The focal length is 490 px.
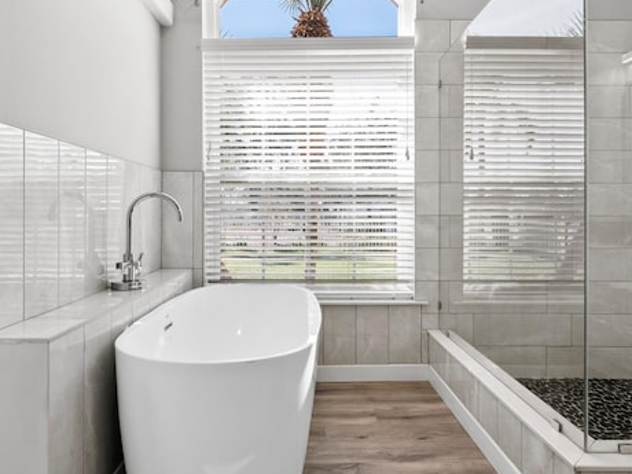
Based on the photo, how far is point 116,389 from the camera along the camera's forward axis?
183 cm

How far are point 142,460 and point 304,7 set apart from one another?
2.82 metres

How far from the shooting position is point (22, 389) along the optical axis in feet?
4.43

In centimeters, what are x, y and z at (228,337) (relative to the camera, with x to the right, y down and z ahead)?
(-49, 56, 277)

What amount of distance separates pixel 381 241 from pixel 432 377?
90 cm

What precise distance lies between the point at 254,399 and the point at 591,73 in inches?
60.7

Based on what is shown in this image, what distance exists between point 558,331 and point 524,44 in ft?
4.06

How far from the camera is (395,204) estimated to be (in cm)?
325

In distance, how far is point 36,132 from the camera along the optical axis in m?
1.68

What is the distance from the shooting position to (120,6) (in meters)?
2.44

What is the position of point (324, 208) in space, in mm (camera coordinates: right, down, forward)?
(57, -190, 3228)

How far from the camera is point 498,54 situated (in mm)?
2391

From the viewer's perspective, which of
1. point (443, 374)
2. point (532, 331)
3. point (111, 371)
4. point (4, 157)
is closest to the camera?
point (4, 157)

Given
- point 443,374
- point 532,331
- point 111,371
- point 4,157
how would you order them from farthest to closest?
point 443,374
point 532,331
point 111,371
point 4,157

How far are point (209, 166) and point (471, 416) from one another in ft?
6.93

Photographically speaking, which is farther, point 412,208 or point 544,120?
point 412,208

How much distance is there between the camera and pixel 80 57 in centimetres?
200

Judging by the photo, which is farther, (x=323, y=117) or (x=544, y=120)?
(x=323, y=117)

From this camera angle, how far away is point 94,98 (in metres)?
2.14

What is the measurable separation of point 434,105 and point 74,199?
7.25 feet

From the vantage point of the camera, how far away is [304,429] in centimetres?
167

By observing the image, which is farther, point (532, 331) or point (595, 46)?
point (532, 331)

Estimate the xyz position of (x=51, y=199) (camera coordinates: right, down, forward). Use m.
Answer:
(-0.96, -0.14, 1.77)
